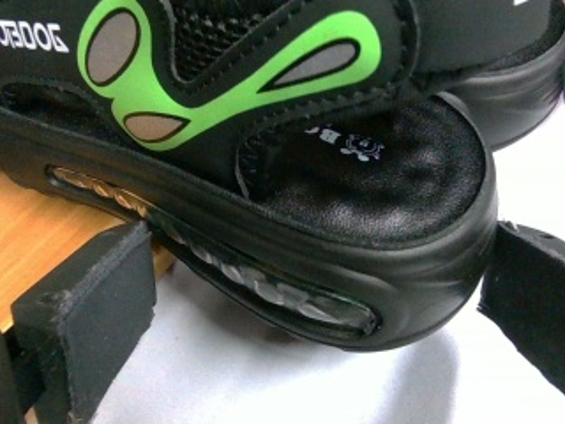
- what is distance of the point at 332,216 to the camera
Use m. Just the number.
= 0.079
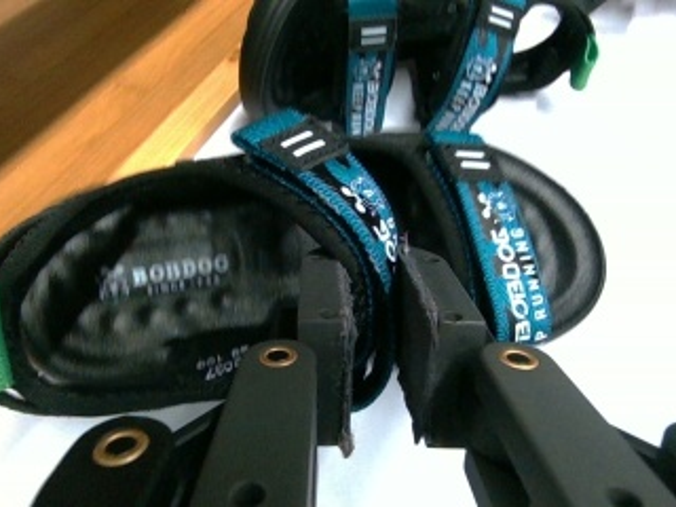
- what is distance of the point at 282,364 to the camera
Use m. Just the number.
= 0.068
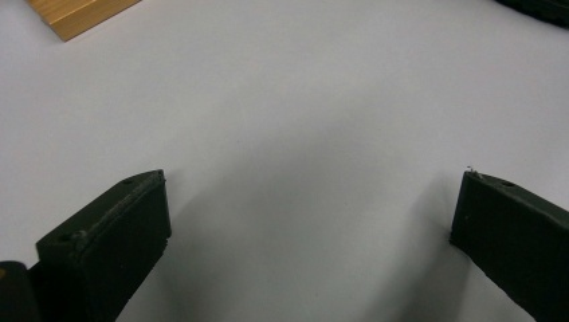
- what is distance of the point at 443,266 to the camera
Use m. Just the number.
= 0.088
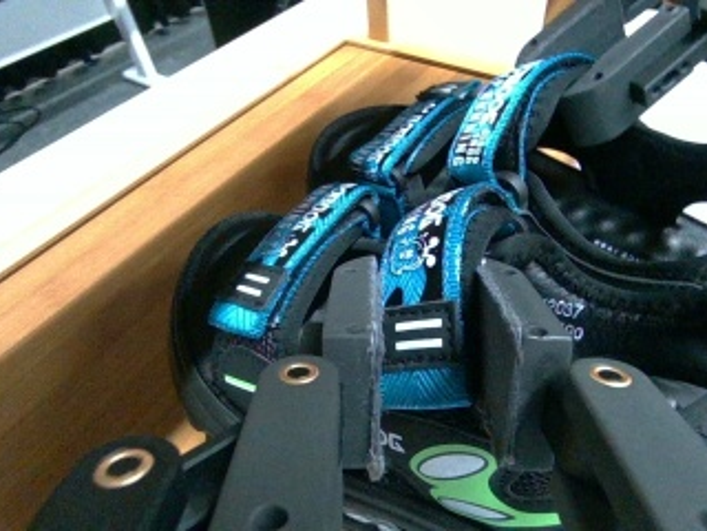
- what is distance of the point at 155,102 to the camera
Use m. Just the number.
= 0.367
